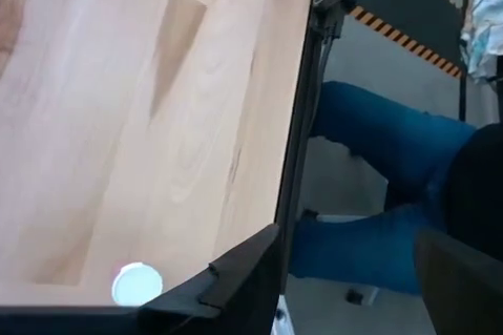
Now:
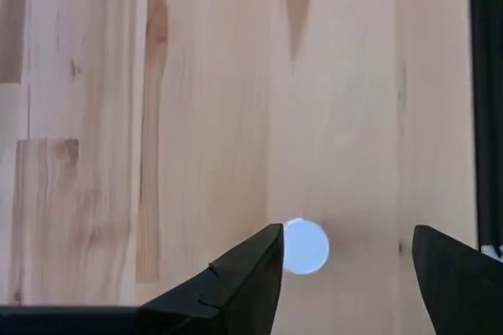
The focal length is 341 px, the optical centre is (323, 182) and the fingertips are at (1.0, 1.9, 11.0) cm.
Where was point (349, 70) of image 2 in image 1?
[197, 141]
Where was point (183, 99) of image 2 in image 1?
[16, 118]
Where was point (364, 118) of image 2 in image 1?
[201, 182]
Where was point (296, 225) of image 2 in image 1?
[135, 269]
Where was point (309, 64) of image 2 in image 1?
[164, 126]
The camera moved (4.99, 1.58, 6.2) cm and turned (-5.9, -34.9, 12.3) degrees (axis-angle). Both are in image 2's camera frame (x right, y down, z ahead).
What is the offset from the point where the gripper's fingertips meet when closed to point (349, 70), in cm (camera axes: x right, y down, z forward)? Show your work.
Same point in image 1: (197, 141)
Lens distortion: small
Corrected for the turn = (197, 141) rotated by (5.9, 34.9, -12.3) degrees = (401, 111)
Parallax in x = 401 - 349 = 52 px
Pixels from centre = 401 - 323 = 78 px
Depth = (focal length × move right - pixels from centre × move ahead) / parallax = (341 × 4.99 - 78 × 6.2) / 52 = (1701.59 - 483.6) / 52 = 1217.99 / 52 = 23.4 cm
Right of the camera = (x - centre x) × depth / focal length = (349 - 323) × 23.4 / 341 = 1.8 cm
Down from the camera = (y - centre y) × depth / focal length = (70 - 182) × 23.4 / 341 = -7.7 cm
Offset = (right, down, depth) - fingertips = (1.8, -7.7, 23.4) - (1.0, 1.9, 11.0) = (0.8, -9.6, 12.4) cm
Between the fingers? no
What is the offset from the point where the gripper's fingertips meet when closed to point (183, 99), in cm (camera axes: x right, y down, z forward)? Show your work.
Same point in image 1: (16, 118)
Lens distortion: small
Corrected for the turn = (16, 118) rotated by (5.9, 34.9, -12.3) degrees = (270, 134)
Parallax in x = 270 - 183 = 87 px
Pixels from centre = 270 - 323 = -53 px
Depth = (focal length × move right - pixels from centre × move ahead) / parallax = (341 × 4.99 - (-53) × 6.2) / 87 = (1701.59 - (-328.6)) / 87 = 2030.19 / 87 = 23.3 cm
Right of the camera = (x - centre x) × depth / focal length = (183 - 323) × 23.3 / 341 = -9.6 cm
Down from the camera = (y - centre y) × depth / focal length = (99 - 182) × 23.3 / 341 = -5.7 cm
Offset = (right, down, depth) - fingertips = (-9.6, -5.7, 23.3) - (1.0, 1.9, 11.0) = (-10.6, -7.6, 12.3) cm
Between the fingers? no
